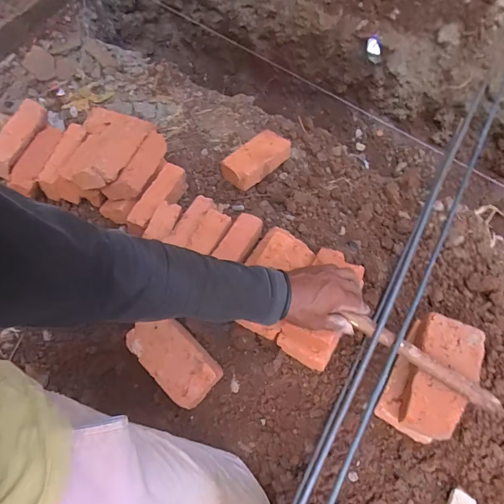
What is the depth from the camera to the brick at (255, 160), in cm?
85.9
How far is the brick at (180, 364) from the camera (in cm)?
63.5
